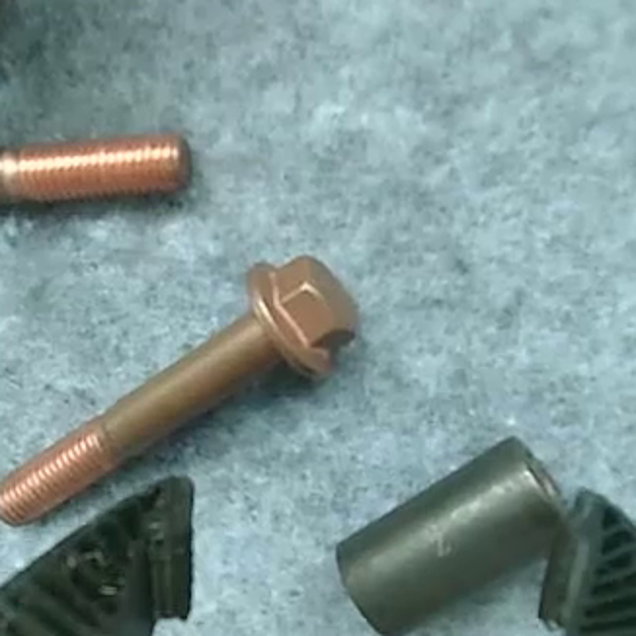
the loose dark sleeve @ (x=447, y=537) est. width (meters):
0.016
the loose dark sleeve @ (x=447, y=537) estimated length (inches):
1.4
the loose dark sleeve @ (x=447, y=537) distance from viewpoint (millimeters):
130
